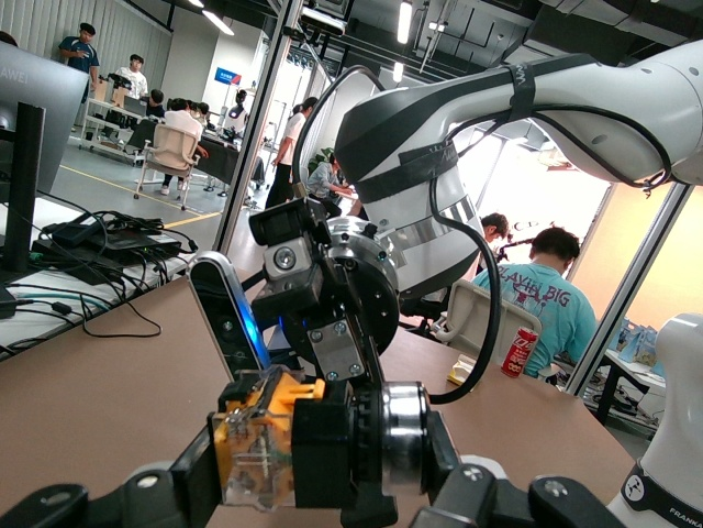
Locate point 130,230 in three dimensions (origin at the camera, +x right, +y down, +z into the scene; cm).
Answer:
(-63.0, -10.8, 118.7)

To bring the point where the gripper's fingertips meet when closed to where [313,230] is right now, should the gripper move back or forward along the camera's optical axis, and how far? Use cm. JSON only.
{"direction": "forward", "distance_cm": 12.9}

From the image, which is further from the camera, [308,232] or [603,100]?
[603,100]

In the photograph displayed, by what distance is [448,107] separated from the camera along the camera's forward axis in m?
0.376

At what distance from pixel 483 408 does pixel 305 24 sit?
44.97 inches

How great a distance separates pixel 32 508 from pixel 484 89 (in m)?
0.401

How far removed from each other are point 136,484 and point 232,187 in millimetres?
1249

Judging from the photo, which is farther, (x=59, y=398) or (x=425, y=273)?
(x=59, y=398)

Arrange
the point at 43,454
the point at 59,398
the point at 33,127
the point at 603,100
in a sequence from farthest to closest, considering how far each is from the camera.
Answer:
the point at 33,127 > the point at 59,398 > the point at 43,454 > the point at 603,100

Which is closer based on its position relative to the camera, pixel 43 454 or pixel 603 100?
pixel 603 100

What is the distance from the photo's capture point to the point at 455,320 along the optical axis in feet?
6.225

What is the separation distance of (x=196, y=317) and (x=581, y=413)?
3.595ft

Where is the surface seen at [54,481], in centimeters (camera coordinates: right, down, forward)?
(-33.2, 23.4, 46.7)

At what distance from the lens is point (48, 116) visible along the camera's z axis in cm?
96.1

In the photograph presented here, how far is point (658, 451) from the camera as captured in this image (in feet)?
2.113

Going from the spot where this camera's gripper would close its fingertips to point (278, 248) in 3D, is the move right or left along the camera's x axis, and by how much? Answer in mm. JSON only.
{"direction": "left", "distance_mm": 39}

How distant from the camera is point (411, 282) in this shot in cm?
40.4

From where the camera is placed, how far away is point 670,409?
643 mm

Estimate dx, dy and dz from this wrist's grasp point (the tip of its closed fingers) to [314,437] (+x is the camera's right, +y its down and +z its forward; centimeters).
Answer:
(-0.1, -1.3, -4.1)

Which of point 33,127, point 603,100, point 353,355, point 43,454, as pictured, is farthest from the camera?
point 33,127

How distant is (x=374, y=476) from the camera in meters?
0.127

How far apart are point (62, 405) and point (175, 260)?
70.8cm

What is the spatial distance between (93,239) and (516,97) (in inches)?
40.12

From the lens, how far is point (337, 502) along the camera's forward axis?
0.127m

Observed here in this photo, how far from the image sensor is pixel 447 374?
1157 mm

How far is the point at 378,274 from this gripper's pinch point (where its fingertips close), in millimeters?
180

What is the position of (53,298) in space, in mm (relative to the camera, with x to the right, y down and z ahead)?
(-590, 58, 825)
